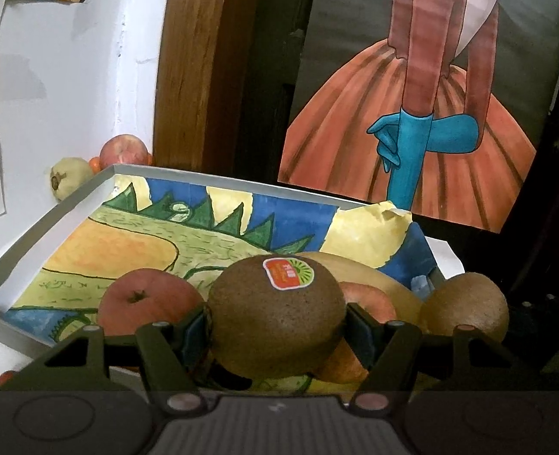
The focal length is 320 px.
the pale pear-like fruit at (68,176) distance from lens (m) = 0.300
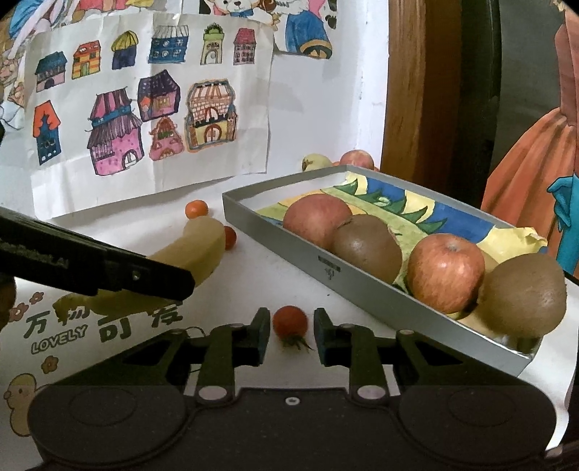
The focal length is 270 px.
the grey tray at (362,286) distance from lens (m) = 0.194
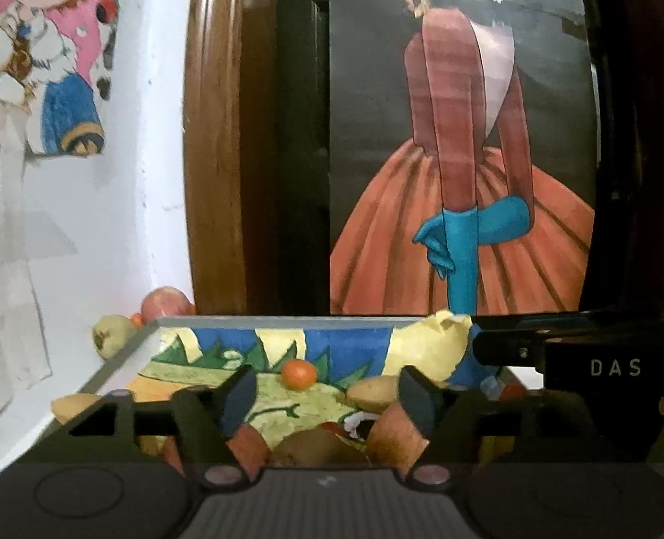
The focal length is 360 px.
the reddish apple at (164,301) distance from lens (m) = 0.399
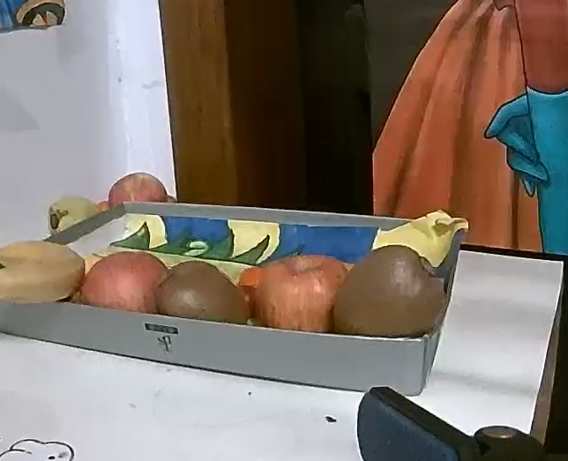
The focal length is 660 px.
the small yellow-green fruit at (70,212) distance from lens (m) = 0.663
